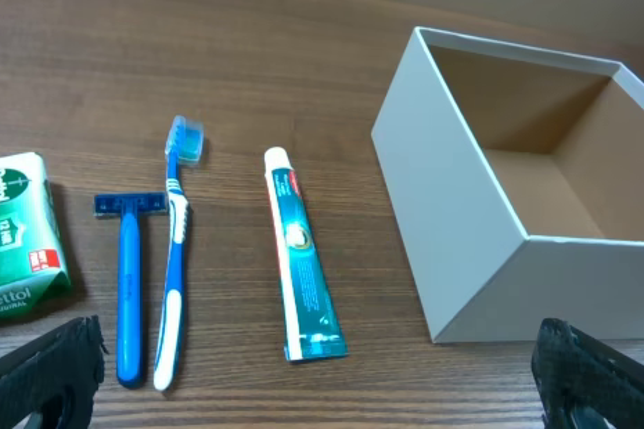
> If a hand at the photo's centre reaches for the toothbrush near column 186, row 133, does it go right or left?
Left.
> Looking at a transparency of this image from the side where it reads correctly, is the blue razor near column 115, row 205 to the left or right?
Left.
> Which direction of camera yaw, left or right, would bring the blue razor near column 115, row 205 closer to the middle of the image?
Left.
